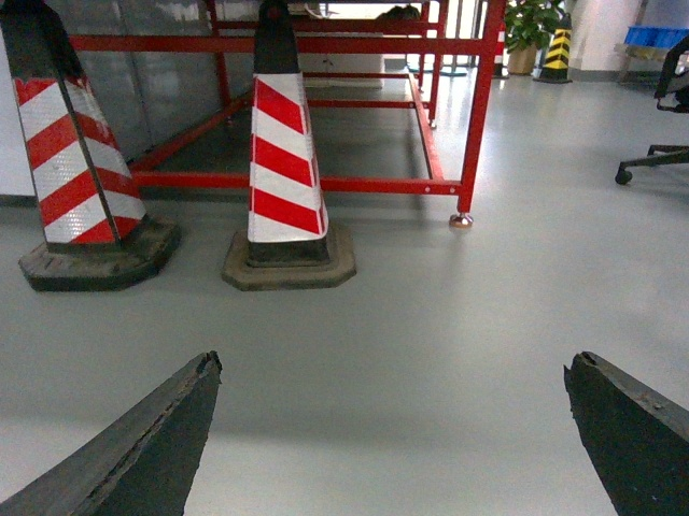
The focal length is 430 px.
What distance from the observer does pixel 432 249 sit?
1.340 meters

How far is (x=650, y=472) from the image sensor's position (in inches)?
3.06

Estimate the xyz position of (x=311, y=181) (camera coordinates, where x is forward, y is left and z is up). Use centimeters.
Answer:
(110.5, 9.9, 22.2)

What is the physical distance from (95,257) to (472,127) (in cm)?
113.1

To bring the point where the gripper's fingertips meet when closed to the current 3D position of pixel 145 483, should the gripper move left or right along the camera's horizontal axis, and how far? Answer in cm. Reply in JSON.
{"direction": "left", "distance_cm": 4.4}

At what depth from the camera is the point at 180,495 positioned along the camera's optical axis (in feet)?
0.283

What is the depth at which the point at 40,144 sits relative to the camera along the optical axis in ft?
3.390

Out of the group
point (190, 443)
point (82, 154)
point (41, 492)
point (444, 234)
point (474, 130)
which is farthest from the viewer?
point (444, 234)

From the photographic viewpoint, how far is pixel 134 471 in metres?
0.072

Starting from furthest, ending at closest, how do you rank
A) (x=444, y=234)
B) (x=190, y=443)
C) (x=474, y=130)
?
1. (x=444, y=234)
2. (x=474, y=130)
3. (x=190, y=443)

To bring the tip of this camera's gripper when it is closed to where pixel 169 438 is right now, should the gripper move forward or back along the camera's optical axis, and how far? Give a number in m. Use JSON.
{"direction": "back", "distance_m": 0.020}

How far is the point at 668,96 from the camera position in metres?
1.810

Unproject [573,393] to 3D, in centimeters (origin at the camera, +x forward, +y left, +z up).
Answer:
(10.1, -5.2, -3.0)

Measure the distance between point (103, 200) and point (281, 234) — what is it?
1.504 feet

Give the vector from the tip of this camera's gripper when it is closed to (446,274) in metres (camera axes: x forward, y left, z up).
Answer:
(1.110, -0.258, 0.005)

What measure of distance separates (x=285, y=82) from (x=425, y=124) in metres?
1.288

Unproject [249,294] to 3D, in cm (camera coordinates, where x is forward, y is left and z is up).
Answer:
(112.8, 26.3, -6.7)

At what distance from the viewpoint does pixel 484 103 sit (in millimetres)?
1262

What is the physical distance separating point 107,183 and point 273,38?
0.564 metres

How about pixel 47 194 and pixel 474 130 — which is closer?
pixel 47 194

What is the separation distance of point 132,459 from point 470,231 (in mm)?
1452

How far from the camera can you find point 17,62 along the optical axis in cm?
96.0

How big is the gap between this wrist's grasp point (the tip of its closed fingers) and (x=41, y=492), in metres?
0.067

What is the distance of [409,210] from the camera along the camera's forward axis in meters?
1.603

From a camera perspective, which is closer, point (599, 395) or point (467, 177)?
point (599, 395)

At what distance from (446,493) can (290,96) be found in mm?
882

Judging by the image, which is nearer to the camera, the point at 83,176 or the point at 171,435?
the point at 171,435
